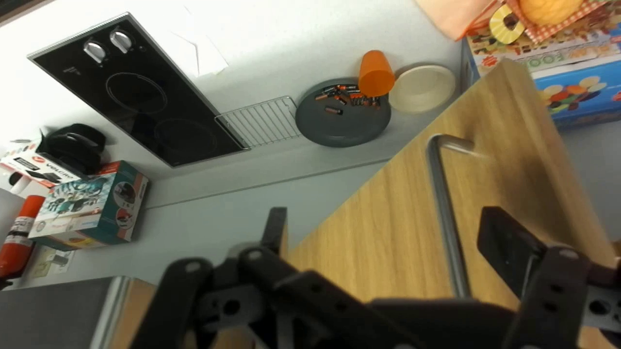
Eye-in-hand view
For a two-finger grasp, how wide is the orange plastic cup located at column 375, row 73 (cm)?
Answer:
7
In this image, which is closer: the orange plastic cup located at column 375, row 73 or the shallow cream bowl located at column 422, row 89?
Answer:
orange plastic cup
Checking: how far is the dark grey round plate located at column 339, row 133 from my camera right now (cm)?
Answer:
101
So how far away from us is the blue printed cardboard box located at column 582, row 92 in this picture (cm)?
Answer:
66
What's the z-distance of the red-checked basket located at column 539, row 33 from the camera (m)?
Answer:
0.65
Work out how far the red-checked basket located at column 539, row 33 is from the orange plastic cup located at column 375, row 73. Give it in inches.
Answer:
12
